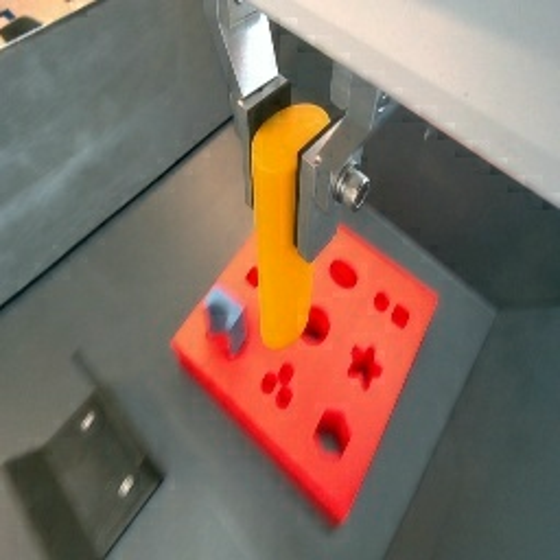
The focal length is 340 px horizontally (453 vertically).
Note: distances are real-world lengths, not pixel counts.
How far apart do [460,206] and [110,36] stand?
546 mm

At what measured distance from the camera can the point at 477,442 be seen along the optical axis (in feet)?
1.179

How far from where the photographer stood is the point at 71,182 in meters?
0.495

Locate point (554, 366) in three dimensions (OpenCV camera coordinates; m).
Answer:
(0.301, 0.070, 0.362)

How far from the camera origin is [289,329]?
19.3 cm

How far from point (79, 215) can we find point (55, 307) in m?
0.108

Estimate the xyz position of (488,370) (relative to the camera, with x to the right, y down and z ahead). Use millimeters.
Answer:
(262, 83, 412)

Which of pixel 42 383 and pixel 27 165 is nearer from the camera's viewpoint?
pixel 42 383

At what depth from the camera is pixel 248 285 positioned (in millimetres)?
420

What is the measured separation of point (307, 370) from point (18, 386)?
0.352m

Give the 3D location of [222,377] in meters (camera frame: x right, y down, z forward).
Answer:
(-0.056, 0.079, 0.370)

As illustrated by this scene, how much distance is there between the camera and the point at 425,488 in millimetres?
363

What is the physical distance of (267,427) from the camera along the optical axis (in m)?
0.348

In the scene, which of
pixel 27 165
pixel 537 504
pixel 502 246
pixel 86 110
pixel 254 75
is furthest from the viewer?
pixel 86 110

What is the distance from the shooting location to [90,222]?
0.508 m

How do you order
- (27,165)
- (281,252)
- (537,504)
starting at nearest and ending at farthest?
(281,252) → (537,504) → (27,165)

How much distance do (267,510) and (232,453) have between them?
59 mm

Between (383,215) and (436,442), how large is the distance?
259 mm

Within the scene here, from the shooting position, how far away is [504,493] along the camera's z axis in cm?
31.2

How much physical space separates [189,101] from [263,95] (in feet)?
1.665

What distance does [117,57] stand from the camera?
1.721 feet

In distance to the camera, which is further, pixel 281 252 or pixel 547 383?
pixel 547 383

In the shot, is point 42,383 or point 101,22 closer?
point 42,383
